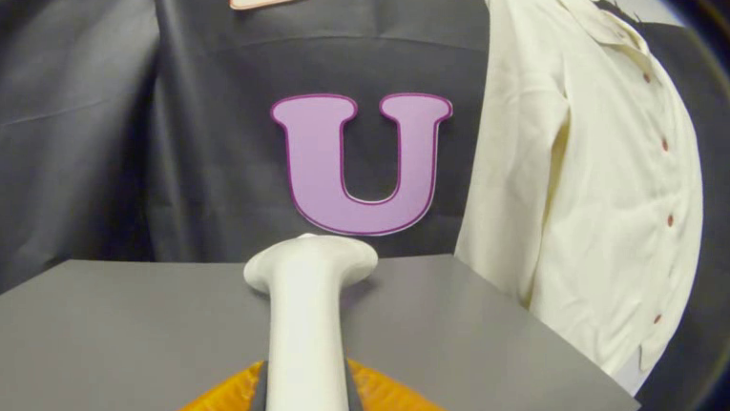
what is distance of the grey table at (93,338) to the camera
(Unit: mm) 135 millimetres
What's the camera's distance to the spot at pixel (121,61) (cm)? 34.5 centimetres
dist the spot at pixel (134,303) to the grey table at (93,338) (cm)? 6.5 centimetres
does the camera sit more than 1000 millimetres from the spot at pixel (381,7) no
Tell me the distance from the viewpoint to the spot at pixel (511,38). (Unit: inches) 8.7 inches
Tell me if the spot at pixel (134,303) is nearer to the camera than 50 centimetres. yes
